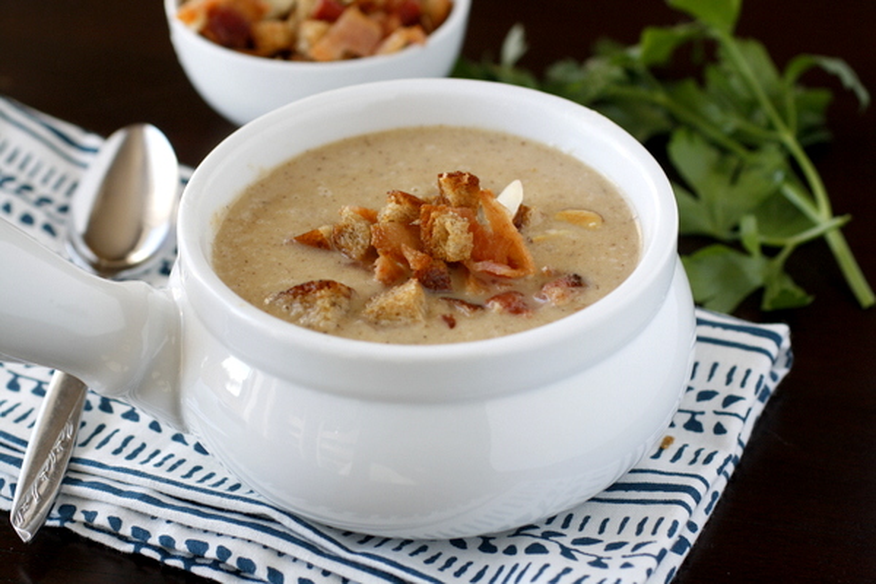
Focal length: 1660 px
Need depth of the crouton near 314,304 from the camera.
(A) 26.1 cm
(B) 37.6 cm
(C) 18.1 cm
(D) 12.6 cm
(B)
Tell me: the silver spoon or the spoon handle near 47,453, which is nearer the camera?
(A) the silver spoon
(B) the spoon handle
(B)
How far would I have to move to get from the spoon handle near 47,453 to the silver spoon near 105,250 in a straight line?
(A) 2.7 cm
(B) 21.5 cm
(C) 5.4 cm
(D) 10.8 cm
(D)
What depth would a depth sensor at the camera report for the bowl rim near 443,351?
(A) 17.2 cm
(B) 8.5 cm
(C) 4.2 cm
(D) 35.0 cm
(D)
Next, the distance between the bowl rim near 443,351 and the crouton near 314,304.
(A) 2.2 cm
(B) 4.0 cm
(B)
Find the depth of the surface at 377,500.
(A) 19.7 cm
(B) 5.7 cm
(C) 36.7 cm
(D) 10.6 cm
(C)
depth from camera for the surface at 181,371
(A) 20.4 cm
(B) 10.8 cm
(C) 5.7 cm
(D) 38.7 cm
(D)
More than 30 cm between the camera and the surface at 394,394?
(A) Yes
(B) No
(A)
